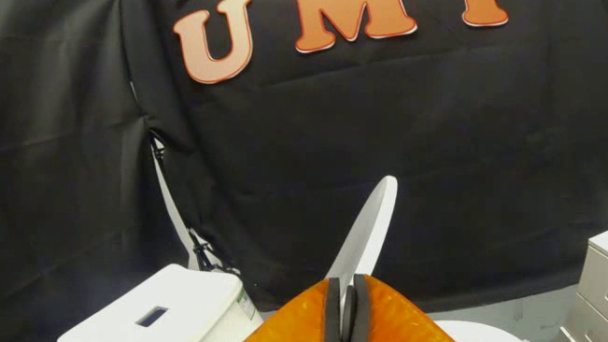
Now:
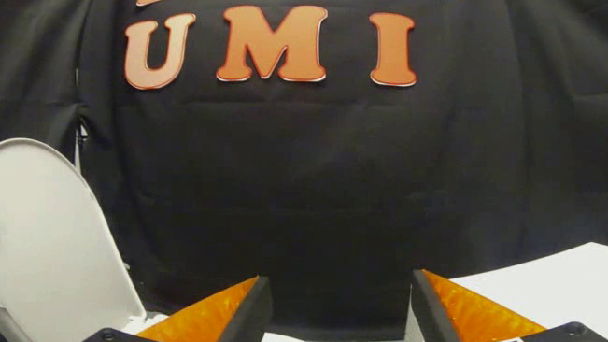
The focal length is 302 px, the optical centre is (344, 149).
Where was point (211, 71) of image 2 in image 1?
[288, 45]
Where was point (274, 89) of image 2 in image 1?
[363, 50]
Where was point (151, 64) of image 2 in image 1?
[216, 55]
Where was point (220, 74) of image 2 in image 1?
[300, 46]
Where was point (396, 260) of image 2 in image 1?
[523, 209]
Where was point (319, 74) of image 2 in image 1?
[410, 25]
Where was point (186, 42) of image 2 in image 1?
[249, 22]
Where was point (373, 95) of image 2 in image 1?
[470, 39]
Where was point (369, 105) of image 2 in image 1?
[469, 48]
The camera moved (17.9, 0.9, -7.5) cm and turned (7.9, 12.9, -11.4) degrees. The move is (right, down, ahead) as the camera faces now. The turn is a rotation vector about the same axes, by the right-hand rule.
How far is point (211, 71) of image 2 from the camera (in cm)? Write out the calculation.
Same point in image 1: (288, 45)
Lens distortion: too large to triangulate
Depth ≈ 104.9 cm
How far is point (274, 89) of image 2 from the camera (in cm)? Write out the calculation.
Same point in image 1: (363, 50)
Lens distortion: too large to triangulate
Depth ≈ 106.6 cm
